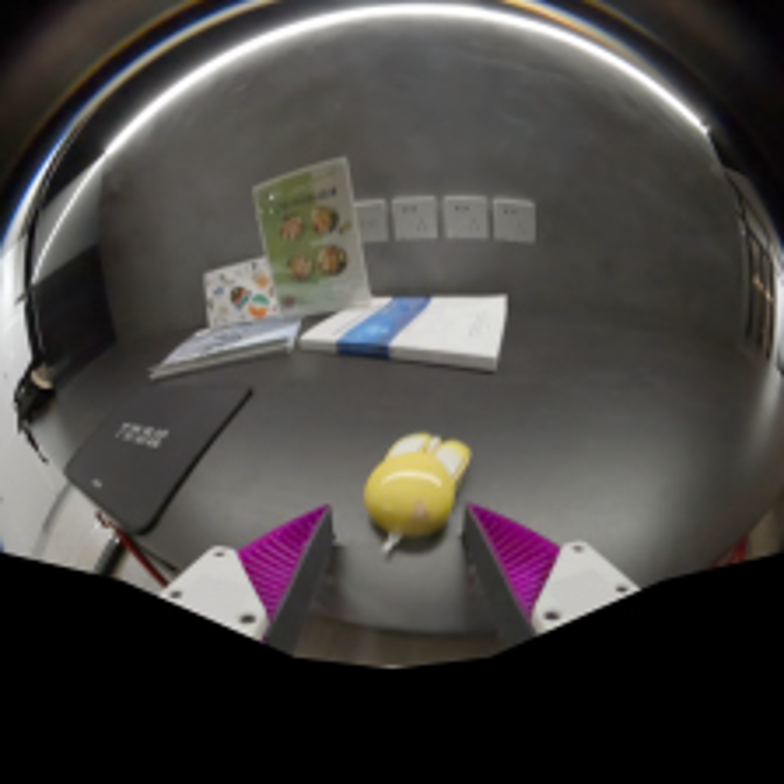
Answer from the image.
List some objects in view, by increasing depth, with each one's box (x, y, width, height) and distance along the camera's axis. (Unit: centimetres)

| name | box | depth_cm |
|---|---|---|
| yellow computer mouse | [364, 434, 108, 119] | 17.8 |
| white and blue book | [298, 294, 210, 77] | 44.5 |
| stack of booklets | [150, 318, 151, 60] | 51.3 |
| white wall socket | [494, 200, 42, 42] | 51.5 |
| white wall socket | [444, 196, 46, 42] | 53.2 |
| white wall socket | [392, 196, 46, 46] | 55.1 |
| white wall socket | [354, 200, 34, 42] | 56.4 |
| small white patterned card | [203, 259, 77, 70] | 64.6 |

